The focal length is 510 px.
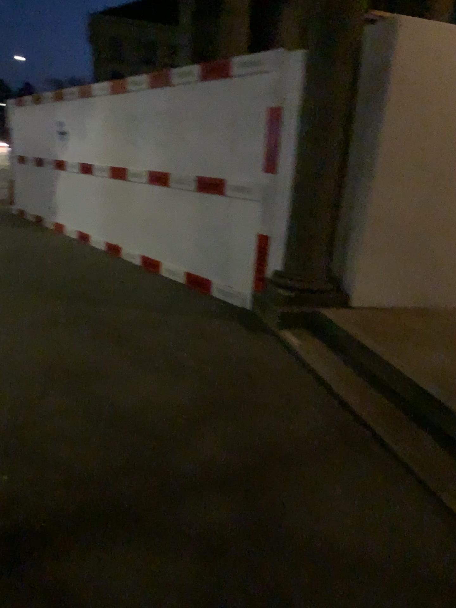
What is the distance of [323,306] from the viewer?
4027 millimetres

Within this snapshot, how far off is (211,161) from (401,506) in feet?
11.6

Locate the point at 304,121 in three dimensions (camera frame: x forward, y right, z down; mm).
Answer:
(3791, 577, -1321)

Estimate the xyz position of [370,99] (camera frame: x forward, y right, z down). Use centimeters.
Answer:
(380, 108, -148)

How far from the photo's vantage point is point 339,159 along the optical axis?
3.81m

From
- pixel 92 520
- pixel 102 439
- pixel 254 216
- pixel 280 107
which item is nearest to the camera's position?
pixel 92 520

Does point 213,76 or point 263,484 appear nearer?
point 263,484

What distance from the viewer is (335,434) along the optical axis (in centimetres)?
258

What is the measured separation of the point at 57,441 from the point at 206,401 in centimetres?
85

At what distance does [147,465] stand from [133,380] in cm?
90

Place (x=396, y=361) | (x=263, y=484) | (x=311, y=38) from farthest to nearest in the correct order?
(x=311, y=38), (x=396, y=361), (x=263, y=484)

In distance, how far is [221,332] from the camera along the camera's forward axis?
394cm

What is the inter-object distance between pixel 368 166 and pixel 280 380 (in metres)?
1.82

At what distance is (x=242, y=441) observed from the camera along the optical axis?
97.2 inches

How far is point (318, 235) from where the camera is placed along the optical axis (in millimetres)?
3912

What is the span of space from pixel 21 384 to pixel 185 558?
1.59 m

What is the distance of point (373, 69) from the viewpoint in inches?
148

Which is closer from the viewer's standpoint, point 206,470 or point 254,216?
point 206,470

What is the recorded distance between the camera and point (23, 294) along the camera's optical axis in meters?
4.60

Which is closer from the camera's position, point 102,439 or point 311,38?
point 102,439

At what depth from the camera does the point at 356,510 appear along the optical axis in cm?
203

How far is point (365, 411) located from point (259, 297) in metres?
1.69

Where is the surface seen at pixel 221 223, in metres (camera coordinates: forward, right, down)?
(4.80, -0.06, -0.70)
